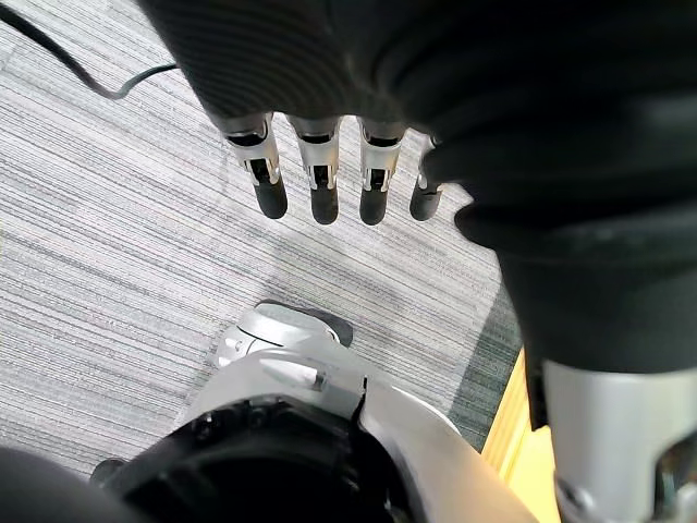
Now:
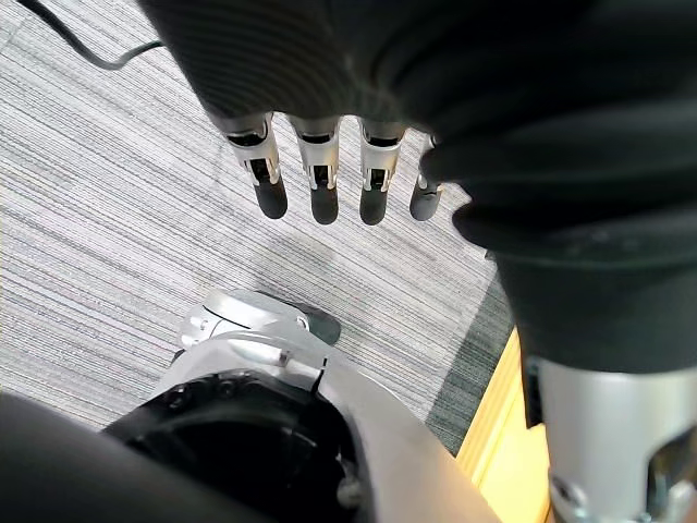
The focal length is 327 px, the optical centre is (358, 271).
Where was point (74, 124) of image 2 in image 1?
[73, 147]
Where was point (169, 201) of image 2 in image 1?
[172, 216]
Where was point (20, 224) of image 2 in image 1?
[29, 251]
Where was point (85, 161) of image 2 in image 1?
[87, 183]
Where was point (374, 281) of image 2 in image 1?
[383, 281]
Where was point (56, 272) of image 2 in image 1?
[67, 296]
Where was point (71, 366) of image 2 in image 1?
[89, 387]
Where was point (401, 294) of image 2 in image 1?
[412, 292]
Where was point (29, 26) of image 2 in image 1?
[21, 52]
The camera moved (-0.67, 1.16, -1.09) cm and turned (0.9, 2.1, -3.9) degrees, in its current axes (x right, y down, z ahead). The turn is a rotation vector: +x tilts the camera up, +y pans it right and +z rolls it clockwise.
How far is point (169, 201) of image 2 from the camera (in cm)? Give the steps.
Match in image 1: (172, 216)
Lens distortion: small
With the camera's turn undone = (172, 216) rotated by (-0.9, -2.1, 3.9) degrees = (160, 207)
Disparity in x = 160 - 169 = -9 px, too small to triangulate
Depth by eye ≈ 52.6 cm
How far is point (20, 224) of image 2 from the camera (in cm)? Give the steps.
Match in image 1: (29, 251)
Lens distortion: small
With the camera's turn undone = (29, 251) rotated by (-0.9, -2.1, 3.9) degrees = (7, 232)
Disparity in x = 7 - 20 = -13 px
Pixels from centre = 7 - 358 = -351 px
Depth = (focal length · move right - pixels from centre · move ahead) / disparity = (327 · (-0.67) - (-351) · (-1.09)) / (-13) = (-219.09 - 382.59) / (-13) = -601.68 / (-13) = 46.3 cm
